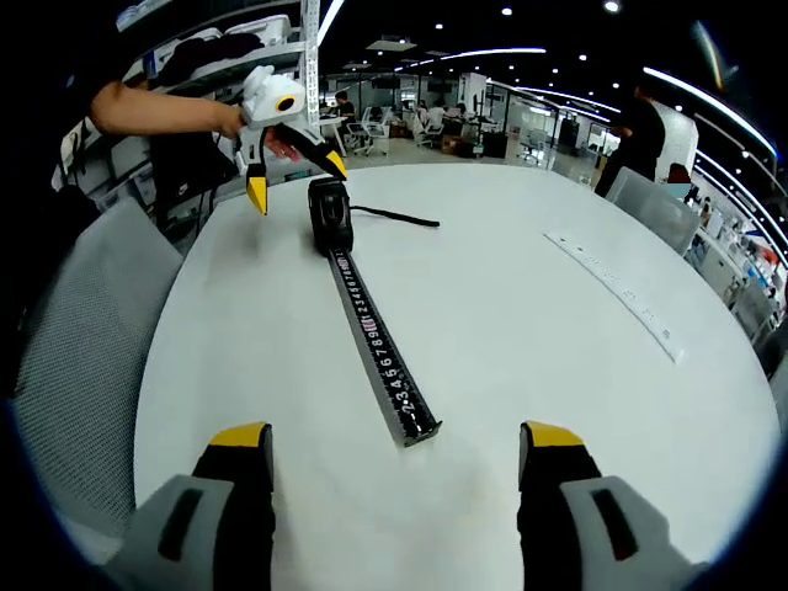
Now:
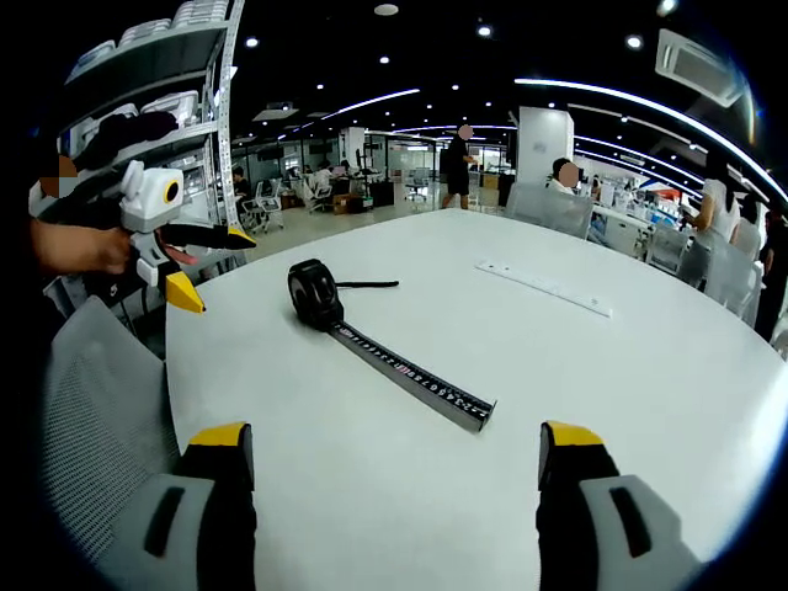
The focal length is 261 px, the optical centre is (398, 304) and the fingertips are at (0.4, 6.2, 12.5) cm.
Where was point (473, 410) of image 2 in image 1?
[412, 416]
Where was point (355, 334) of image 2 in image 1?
[350, 267]
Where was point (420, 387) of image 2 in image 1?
[371, 355]
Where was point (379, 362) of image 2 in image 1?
[351, 307]
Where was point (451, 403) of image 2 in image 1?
[391, 394]
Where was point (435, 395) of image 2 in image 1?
[380, 375]
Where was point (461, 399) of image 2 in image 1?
[407, 393]
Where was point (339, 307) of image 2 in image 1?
[349, 233]
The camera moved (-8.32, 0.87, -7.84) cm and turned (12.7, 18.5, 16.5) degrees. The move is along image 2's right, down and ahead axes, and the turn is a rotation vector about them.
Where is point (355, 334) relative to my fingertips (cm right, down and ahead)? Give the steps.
In image 1: (350, 267)
Lens distortion: small
With the camera's turn undone = (350, 267) rotated by (-12.7, -18.5, -16.5) degrees = (254, 354)
Parallax in x = 254 − 355 = -101 px
Pixels from centre = 254 − 398 = -144 px
Depth = (focal length × move right − pixels from centre × move ahead) / parallax = (261 × (-8.32) − (-144) × (-7.84)) / (-101) = (-2171.52 − 1128.96) / (-101) = -3300.48 / (-101) = 32.7 cm
Right of the camera = (x − centre x) × depth / focal length = (355 − 398) × 32.7 / 261 = -5.4 cm
Down from the camera = (y − centre y) × depth / focal length = (334 − 304) × 32.7 / 261 = 3.8 cm
Offset = (right, down, depth) − fingertips = (-5.4, 3.8, 32.7) − (0.4, 6.2, 12.5) = (-5.8, -2.4, 20.2) cm
Is that point where the fingertips would close? no
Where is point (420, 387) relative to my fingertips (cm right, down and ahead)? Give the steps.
In image 1: (371, 355)
Lens distortion: small
With the camera's turn undone = (371, 355) rotated by (-12.7, -18.5, -16.5) degrees = (303, 446)
Parallax in x = 303 − 420 = -117 px
Pixels from centre = 303 − 398 = -95 px
Depth = (focal length × move right − pixels from centre × move ahead) / parallax = (261 × (-8.32) − (-95) × (-7.84)) / (-117) = (-2171.52 − 744.8) / (-117) = -2916.32 / (-117) = 24.9 cm
Right of the camera ≈ 2.2 cm
Down from the camera ≈ 8.2 cm
Offset = (right, down, depth) − fingertips = (2.2, 8.2, 24.9) − (0.4, 6.2, 12.5) = (1.8, 2.0, 12.4) cm
Is that point where the fingertips would close? no
